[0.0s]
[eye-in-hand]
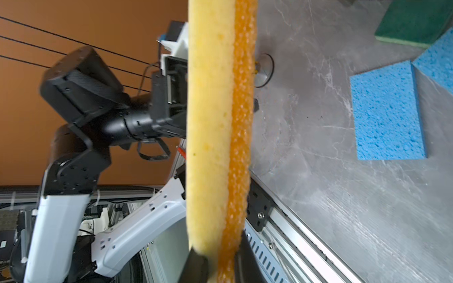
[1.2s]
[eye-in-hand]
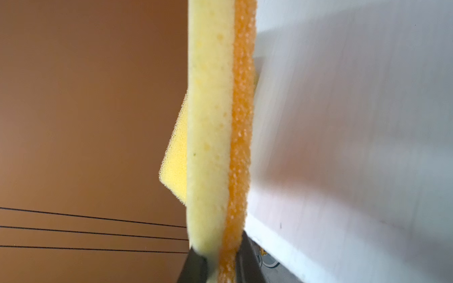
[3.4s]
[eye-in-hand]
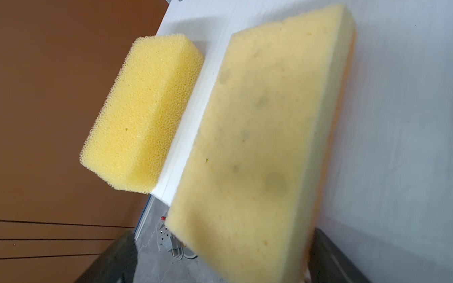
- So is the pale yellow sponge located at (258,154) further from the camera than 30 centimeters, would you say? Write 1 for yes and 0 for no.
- 0
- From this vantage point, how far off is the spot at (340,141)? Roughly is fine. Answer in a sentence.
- Measured from the camera, the spot at (340,141) is 11 centimeters away.
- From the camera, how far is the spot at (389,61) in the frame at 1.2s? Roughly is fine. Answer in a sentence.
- Seen from the camera, the spot at (389,61) in the frame at 1.2s lies at a depth of 11 centimeters.
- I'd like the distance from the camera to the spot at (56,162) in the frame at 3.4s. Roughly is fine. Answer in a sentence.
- The spot at (56,162) in the frame at 3.4s is at a depth of 51 centimeters.
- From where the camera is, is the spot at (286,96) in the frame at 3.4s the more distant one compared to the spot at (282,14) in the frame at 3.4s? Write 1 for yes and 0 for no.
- 0
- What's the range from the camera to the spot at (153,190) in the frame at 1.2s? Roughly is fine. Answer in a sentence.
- The spot at (153,190) in the frame at 1.2s lies at roughly 63 centimeters from the camera.
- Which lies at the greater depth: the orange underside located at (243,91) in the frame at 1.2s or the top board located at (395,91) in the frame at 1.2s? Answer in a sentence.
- Of the orange underside located at (243,91) in the frame at 1.2s and the top board located at (395,91) in the frame at 1.2s, the more distant from the viewpoint is the top board.
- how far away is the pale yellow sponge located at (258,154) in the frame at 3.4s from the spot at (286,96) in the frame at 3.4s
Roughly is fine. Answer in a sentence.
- The estimated distance from the pale yellow sponge located at (258,154) in the frame at 3.4s to the spot at (286,96) in the frame at 3.4s is 3 centimeters.
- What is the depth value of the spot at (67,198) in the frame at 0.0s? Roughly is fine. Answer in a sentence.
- The picture puts the spot at (67,198) in the frame at 0.0s at a depth of 29 centimeters.
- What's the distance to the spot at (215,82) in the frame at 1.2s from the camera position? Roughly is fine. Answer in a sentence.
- From the lens, the spot at (215,82) in the frame at 1.2s is about 7 centimeters away.
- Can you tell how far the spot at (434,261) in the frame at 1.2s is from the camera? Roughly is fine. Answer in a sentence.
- The spot at (434,261) in the frame at 1.2s is at a depth of 9 centimeters.
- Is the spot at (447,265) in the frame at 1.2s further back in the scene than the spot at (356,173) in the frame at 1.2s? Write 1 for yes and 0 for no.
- 0
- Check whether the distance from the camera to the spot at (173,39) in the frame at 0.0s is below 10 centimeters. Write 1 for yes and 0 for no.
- 0
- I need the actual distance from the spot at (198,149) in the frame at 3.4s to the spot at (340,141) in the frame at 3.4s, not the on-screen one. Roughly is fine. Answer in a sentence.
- The estimated distance from the spot at (340,141) in the frame at 3.4s to the spot at (198,149) in the frame at 3.4s is 7 centimeters.
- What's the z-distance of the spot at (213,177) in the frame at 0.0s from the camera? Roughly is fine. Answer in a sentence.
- The scene depth at the spot at (213,177) in the frame at 0.0s is 7 centimeters.
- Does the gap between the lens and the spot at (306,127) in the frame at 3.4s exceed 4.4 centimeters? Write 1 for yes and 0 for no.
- 1
